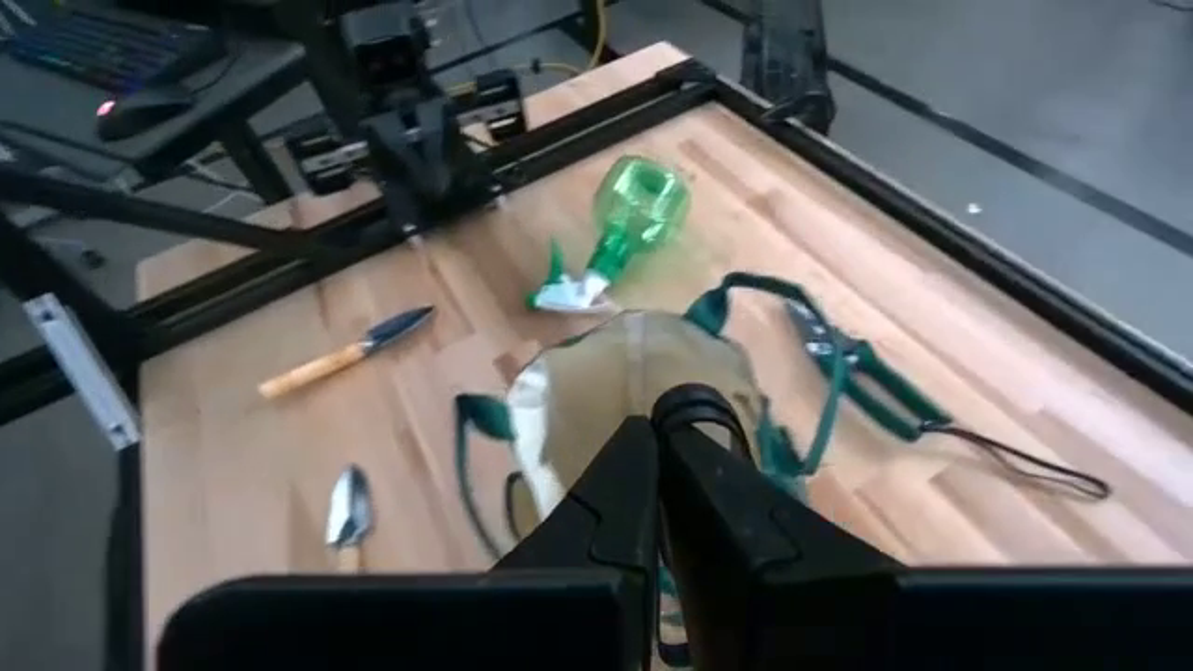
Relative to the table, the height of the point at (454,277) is 0.0 cm.
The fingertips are 33.2 cm off the table.
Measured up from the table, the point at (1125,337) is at 1.6 cm.
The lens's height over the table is 42.9 cm.
